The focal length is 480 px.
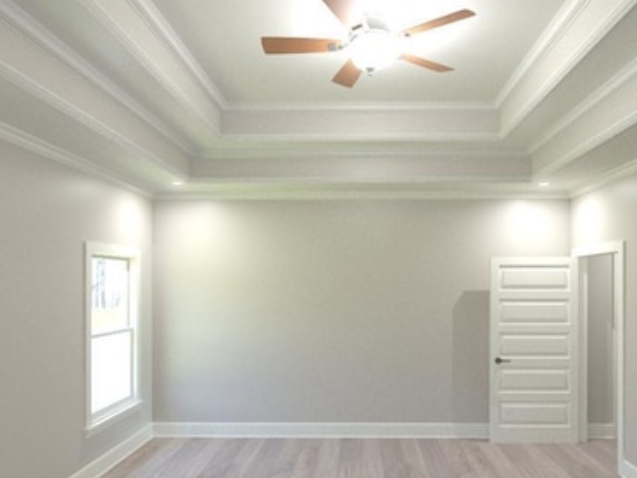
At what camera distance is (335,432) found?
4.75 meters

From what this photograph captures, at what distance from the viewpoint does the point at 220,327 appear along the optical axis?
4.98 metres

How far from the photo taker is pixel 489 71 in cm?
334

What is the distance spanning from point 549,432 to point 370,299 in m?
2.23

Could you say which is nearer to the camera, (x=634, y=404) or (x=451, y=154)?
(x=634, y=404)

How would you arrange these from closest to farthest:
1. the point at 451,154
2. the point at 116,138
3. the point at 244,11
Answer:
1. the point at 244,11
2. the point at 116,138
3. the point at 451,154

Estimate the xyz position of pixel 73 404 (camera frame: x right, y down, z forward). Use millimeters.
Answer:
(-1842, 1270, 3682)

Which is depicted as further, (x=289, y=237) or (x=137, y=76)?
(x=289, y=237)

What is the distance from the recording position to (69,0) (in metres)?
2.24

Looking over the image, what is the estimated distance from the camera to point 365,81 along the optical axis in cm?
358

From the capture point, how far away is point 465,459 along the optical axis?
4057 millimetres

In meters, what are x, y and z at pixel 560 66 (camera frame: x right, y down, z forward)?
(1.38, -0.97, 2.73)

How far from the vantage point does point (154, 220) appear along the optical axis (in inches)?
202

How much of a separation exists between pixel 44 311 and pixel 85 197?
959mm

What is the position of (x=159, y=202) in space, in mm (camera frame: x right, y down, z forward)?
(-1608, -346, 5125)

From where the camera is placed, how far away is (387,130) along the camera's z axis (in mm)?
4003

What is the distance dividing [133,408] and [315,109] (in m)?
3.21

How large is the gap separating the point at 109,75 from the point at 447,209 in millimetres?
3228

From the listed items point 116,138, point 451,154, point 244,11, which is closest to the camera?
point 244,11

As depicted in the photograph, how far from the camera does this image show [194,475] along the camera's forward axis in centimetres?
390

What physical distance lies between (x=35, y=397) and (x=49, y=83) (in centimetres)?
203

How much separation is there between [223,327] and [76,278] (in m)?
1.58

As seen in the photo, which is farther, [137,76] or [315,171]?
[315,171]
